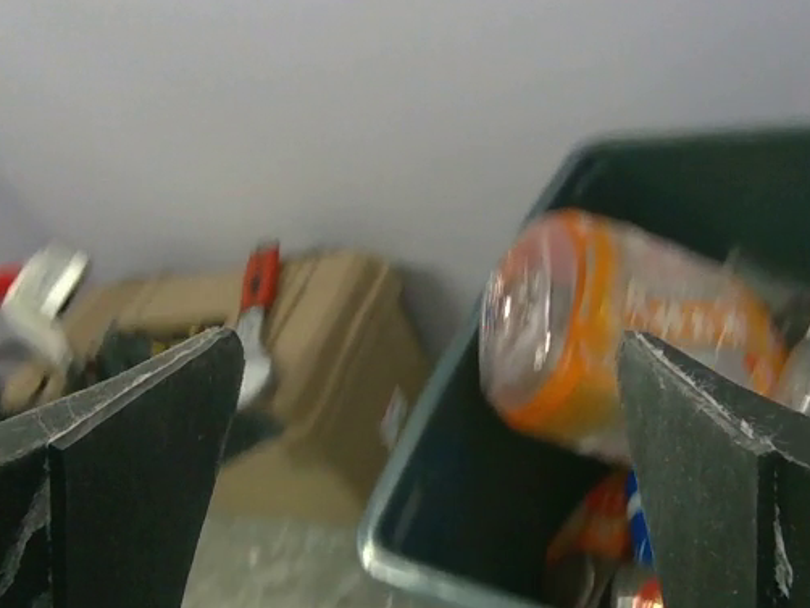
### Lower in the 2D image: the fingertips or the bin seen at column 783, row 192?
In the 2D image, the fingertips appear lower than the bin seen at column 783, row 192.

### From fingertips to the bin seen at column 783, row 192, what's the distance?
That's about 13.8in.

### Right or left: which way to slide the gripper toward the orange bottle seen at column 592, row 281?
Should be right.

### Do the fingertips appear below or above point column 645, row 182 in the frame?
In the frame, the fingertips are below point column 645, row 182.

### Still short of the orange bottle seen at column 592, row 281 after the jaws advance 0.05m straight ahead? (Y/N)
Y.

